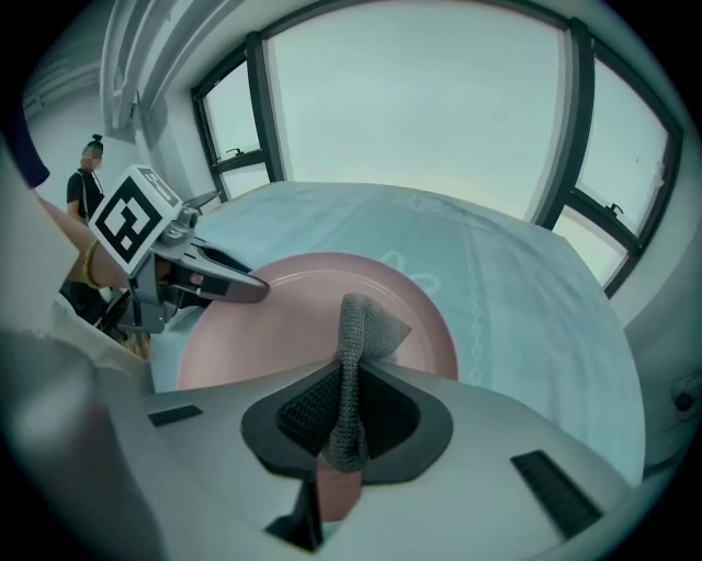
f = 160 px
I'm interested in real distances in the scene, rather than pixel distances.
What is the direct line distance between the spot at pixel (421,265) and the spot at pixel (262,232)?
Just about 13 inches.

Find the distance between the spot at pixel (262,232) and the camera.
I'd say 13 inches.

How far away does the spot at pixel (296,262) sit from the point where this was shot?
The depth is 8 inches.

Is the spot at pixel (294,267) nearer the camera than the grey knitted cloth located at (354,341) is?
no

